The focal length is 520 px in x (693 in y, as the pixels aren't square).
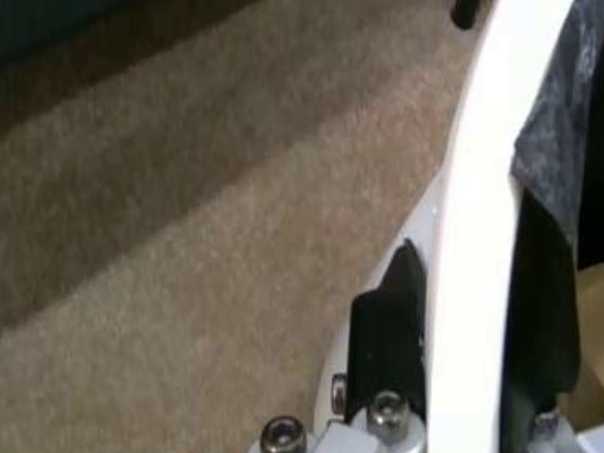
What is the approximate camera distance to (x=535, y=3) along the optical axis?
0.307ft

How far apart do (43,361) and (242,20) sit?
0.30 meters

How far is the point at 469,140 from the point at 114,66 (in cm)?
48.3

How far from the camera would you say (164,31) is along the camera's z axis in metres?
0.54

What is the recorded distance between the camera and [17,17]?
10.13 inches

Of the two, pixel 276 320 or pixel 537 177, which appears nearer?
pixel 537 177

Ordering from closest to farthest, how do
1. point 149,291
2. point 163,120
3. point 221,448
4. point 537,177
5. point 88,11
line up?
point 537,177
point 88,11
point 221,448
point 149,291
point 163,120

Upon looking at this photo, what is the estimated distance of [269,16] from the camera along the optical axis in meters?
0.56

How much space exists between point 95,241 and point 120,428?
0.12 metres

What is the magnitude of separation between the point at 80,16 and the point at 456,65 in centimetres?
40.9

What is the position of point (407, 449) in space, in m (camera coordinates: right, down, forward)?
(0.018, 0.028, 0.084)

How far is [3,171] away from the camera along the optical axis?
1.529 feet

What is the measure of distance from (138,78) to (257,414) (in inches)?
10.36

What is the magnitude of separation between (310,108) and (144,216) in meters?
0.17

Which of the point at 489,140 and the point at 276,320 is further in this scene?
the point at 276,320

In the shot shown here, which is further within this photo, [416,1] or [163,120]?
[416,1]

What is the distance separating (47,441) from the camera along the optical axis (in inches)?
15.30

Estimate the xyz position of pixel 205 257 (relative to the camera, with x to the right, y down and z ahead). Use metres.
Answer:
(-0.079, 0.020, 0.454)

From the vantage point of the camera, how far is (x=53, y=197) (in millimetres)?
461

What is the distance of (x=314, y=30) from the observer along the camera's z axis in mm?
564

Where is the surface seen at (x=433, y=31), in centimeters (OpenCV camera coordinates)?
(14.8, -16.4, 58.4)

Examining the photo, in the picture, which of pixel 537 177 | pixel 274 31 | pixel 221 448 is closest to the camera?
pixel 537 177

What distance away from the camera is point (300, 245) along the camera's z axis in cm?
46.6
